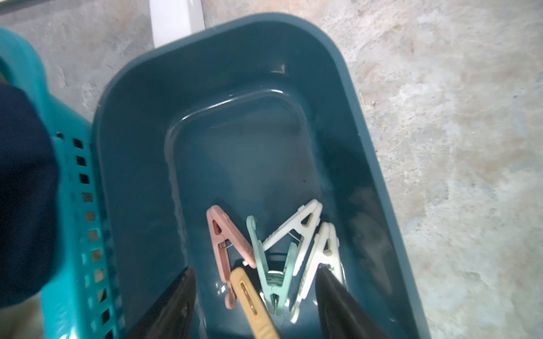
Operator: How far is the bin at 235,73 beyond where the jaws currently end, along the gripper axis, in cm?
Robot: The bin at 235,73: 11.3 centimeters.
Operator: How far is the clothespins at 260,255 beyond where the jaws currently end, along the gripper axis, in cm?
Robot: The clothespins at 260,255: 4.6 centimeters.
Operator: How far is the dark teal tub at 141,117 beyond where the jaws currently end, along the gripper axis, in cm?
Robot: The dark teal tub at 141,117: 9.1 centimeters.
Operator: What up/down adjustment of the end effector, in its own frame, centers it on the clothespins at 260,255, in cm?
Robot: The TCP, moving up or down in the end effector's frame to center on the clothespins at 260,255, needs to go 3.9 centimeters down.
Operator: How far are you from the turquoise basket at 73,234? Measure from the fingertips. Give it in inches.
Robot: 3.6 inches from the fingertips.
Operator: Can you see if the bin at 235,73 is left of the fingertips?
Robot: Yes.
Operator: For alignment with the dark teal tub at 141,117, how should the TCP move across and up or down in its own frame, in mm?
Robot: It's 96 millimeters to the left and 54 millimeters up in the gripper's frame.
